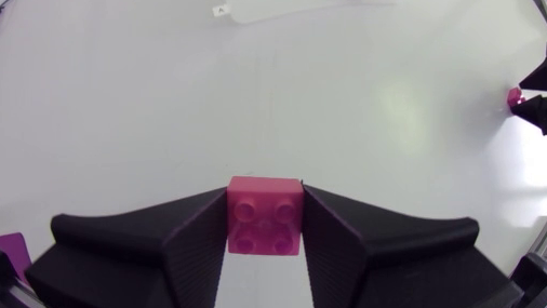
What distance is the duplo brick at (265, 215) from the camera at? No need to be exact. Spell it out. Ten centimetres
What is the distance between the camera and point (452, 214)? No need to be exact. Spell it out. Twenty-two centimetres
